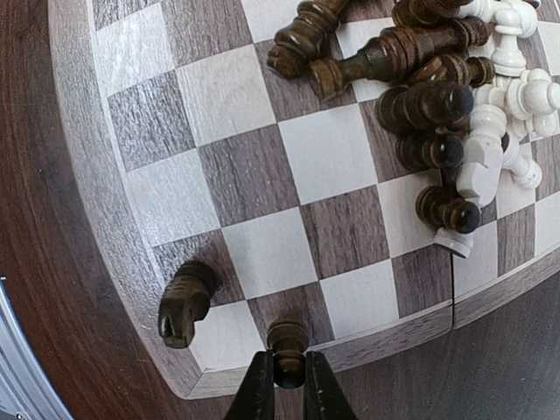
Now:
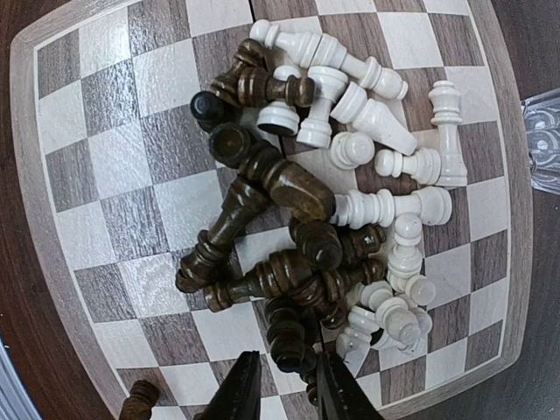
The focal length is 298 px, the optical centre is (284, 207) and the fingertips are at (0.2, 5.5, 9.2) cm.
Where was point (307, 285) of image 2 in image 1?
[430, 62]
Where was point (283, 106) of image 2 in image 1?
out of view
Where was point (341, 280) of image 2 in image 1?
[462, 62]
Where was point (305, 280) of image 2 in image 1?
[429, 55]
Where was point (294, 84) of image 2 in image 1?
out of view
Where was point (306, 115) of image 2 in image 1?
out of view
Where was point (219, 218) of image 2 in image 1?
out of view
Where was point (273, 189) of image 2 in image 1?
out of view
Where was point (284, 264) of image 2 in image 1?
[407, 33]
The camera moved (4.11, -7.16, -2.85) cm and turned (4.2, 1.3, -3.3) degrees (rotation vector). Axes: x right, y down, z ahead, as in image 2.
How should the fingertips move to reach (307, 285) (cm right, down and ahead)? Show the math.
Match in image 1: (430, 62)
Lens distortion: too large to triangulate
Estimated depth ≈ 11.6 cm
Right of the camera = (x − centre x) × depth / focal length = (307 − 284) × 11.6 / 298 = 0.9 cm
Down from the camera = (y − centre y) × depth / focal length = (285 − 207) × 11.6 / 298 = 3.0 cm
From the fingertips = (right, down, depth) − fingertips = (0.9, 3.0, 11.6) − (0.2, 5.5, 9.2) = (0.7, -2.5, 2.4) cm
Between the fingers? no
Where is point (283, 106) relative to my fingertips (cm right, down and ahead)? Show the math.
Match in image 1: out of view, so can't triangulate
Estimated depth ≈ 10.6 cm
Right of the camera ≈ 0.0 cm
Down from the camera ≈ -3.8 cm
From the fingertips = (right, down, depth) − fingertips = (0.0, -3.8, 10.6) − (0.2, 5.5, 9.2) = (-0.2, -9.3, 1.4) cm
Between the fingers? no
